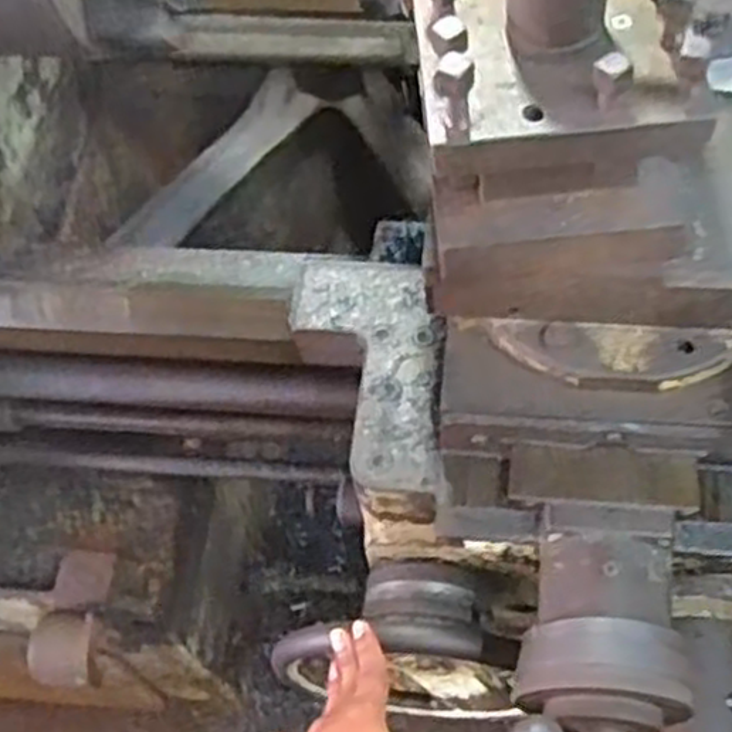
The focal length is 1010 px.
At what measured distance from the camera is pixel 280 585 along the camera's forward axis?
1480 millimetres

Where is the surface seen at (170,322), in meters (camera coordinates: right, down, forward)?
(-0.151, -0.033, 0.807)

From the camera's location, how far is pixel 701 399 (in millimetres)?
616

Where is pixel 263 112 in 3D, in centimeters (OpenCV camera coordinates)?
(-9.9, -24.8, 102.3)

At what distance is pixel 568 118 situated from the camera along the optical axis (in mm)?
498

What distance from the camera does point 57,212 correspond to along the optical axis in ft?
3.139

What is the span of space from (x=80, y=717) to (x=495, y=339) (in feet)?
3.701

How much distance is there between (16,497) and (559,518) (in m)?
0.770

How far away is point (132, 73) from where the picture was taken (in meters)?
1.055

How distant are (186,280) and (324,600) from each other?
79.9cm

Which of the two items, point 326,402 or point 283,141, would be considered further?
point 283,141

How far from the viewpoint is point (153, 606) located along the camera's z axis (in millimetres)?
1121

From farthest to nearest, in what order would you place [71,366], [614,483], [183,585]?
[183,585] > [71,366] > [614,483]

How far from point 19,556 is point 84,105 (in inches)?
20.25

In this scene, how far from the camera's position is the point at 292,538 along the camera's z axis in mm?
1452

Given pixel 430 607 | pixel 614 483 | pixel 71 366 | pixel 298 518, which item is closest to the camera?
pixel 614 483

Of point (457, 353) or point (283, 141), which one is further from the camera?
point (283, 141)

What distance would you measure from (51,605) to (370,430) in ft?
1.903

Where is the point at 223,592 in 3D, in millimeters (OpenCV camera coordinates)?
(-190, 303, 1348)

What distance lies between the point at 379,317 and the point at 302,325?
5.6 centimetres

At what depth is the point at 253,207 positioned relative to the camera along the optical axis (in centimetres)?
107.7

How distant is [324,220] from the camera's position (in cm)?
117.5

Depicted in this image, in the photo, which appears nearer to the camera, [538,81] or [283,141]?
[538,81]
